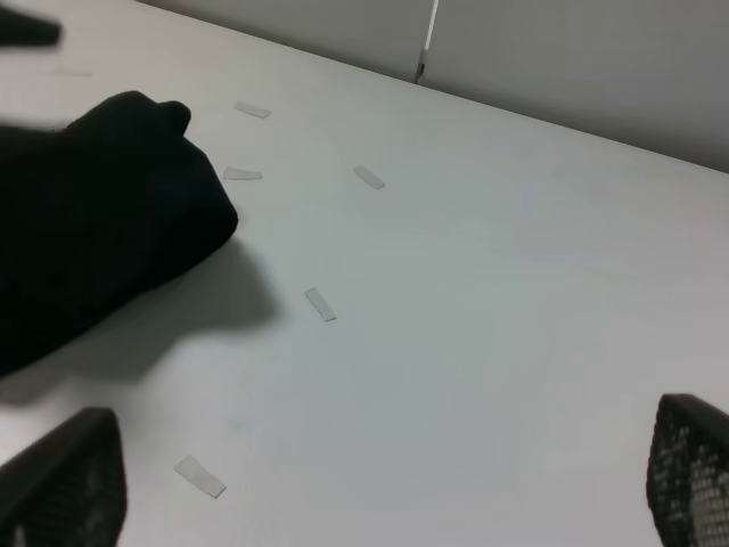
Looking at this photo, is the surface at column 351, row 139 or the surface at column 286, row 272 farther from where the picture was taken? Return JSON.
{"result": "surface at column 351, row 139"}

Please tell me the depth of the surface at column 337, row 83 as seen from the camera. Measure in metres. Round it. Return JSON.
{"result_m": 0.69}

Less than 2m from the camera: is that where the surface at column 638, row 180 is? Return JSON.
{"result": true}

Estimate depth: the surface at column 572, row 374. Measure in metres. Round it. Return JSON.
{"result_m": 0.48}

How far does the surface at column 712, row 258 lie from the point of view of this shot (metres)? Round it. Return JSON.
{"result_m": 0.59}

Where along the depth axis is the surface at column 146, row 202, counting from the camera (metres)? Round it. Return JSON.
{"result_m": 0.40}

